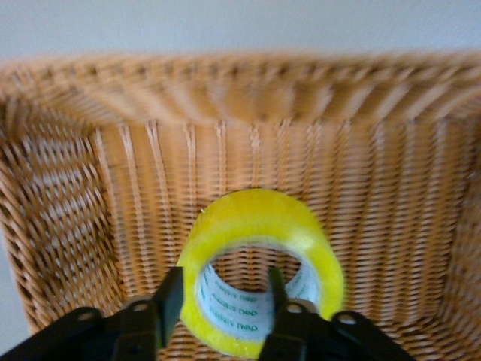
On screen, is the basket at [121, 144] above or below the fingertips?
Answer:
Above
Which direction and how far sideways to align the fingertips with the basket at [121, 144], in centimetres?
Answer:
Left 7.9 cm
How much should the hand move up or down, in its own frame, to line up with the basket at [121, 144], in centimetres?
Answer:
Up 8.6 cm
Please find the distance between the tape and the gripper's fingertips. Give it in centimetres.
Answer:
6.0 cm
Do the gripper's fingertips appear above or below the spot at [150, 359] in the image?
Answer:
Above
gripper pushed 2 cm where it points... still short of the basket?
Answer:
Yes
